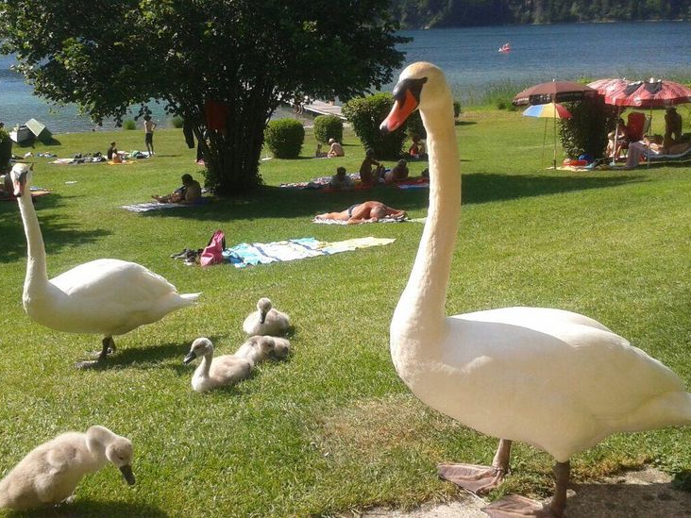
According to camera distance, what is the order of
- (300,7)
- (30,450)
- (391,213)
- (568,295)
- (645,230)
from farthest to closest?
(300,7) > (391,213) > (645,230) > (568,295) > (30,450)

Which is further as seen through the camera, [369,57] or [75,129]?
[75,129]

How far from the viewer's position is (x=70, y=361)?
24.3 ft

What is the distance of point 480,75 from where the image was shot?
243 feet

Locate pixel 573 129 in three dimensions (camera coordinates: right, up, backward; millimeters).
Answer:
(6818, 3872, -23501)

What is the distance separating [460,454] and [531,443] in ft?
3.12

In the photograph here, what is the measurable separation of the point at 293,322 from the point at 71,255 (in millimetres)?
7876

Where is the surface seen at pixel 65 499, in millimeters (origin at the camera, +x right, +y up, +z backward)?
(-1554, -1337, -4261)

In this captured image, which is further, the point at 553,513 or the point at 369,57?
the point at 369,57

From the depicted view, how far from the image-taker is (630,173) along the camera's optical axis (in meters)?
20.3

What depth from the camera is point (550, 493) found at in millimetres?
4272

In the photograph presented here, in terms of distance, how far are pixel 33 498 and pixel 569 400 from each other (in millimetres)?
2781

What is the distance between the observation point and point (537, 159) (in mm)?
24441

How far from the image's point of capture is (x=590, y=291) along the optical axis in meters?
7.93

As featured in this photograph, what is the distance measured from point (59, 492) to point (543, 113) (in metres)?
19.7

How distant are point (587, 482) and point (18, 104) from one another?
71816 mm

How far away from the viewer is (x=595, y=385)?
3.65 metres

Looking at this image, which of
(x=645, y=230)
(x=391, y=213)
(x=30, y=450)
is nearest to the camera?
(x=30, y=450)

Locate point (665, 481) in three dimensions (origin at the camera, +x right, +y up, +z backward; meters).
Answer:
(1.75, -1.22, -4.31)

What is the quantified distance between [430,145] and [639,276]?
16.8ft

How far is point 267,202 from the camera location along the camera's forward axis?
2002cm

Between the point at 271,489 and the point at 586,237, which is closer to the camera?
the point at 271,489

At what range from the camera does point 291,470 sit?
4503 millimetres
